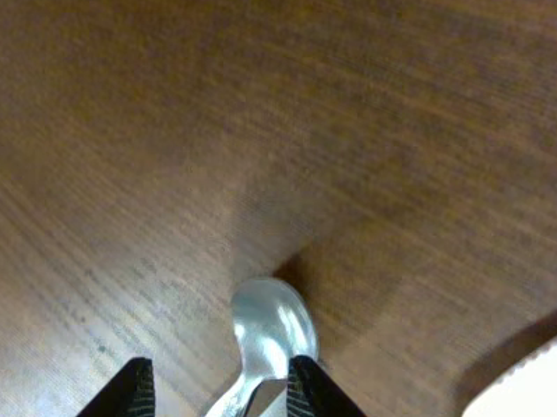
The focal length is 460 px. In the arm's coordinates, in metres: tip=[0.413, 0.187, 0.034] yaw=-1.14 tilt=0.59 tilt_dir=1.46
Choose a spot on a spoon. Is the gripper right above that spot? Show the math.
Spoon: pixel (274, 331)
Going straight down, the gripper lands at: (280, 328)
Offset right in the image ≈ -0.002 m
Offset up in the image ≈ -0.001 m
Image right, in the arm's axes = (cos(yaw), sin(yaw)) = (cos(-1.14), sin(-1.14)) = (0.418, -0.909)
Image up, in the arm's axes = (-sin(yaw), cos(yaw)) = (0.909, 0.418)
Move = offset right × image right + offset up × image up = -0.002 × (0.418, -0.909) + (-0.001) × (0.909, 0.418) = (-0.002, 0.001) m
Target = tip + move = (0.413, 0.187) + (-0.002, 0.001) = (0.411, 0.188) m
Length of the move = √((-0.002)² + 0.001²) = 0.002 m
Lined up (within 0.02 m)? 0.002 < 0.02, so yes
